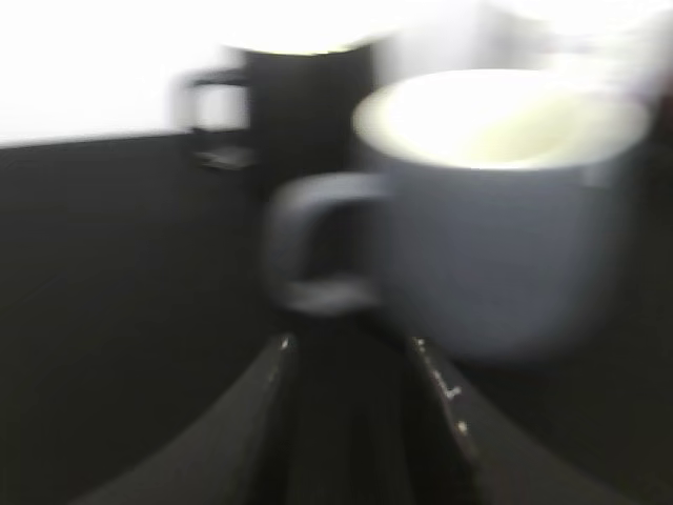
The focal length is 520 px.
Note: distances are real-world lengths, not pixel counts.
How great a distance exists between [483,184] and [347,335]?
8.8 centimetres

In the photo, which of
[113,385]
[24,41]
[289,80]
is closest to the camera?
[113,385]

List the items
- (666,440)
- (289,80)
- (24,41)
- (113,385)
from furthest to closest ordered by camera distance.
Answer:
(24,41) → (289,80) → (113,385) → (666,440)

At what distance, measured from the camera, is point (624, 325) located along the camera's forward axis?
0.200 m

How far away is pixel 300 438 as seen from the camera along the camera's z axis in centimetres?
17.2

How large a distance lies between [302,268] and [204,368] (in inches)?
2.52

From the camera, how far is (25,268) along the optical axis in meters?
0.254

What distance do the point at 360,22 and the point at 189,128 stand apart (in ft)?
0.429

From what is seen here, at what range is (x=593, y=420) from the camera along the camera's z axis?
0.170 metres

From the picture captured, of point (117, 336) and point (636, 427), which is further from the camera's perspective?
point (117, 336)

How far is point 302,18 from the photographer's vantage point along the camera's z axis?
0.292m

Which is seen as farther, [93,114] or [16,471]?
[93,114]

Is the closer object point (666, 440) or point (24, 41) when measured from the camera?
point (666, 440)

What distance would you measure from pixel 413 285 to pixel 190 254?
0.414 ft

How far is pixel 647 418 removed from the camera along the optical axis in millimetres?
169

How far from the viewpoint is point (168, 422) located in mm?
180

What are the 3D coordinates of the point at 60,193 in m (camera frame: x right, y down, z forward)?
(-0.164, -0.025, 0.309)

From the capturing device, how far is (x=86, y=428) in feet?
0.593

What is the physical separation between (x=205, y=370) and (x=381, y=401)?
0.067 m

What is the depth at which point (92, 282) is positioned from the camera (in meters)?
0.242

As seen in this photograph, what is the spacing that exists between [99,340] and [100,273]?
45 mm

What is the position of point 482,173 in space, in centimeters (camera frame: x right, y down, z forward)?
(4.1, -1.7, 14.5)

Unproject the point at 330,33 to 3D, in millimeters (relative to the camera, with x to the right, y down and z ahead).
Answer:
(-3, -110, 282)
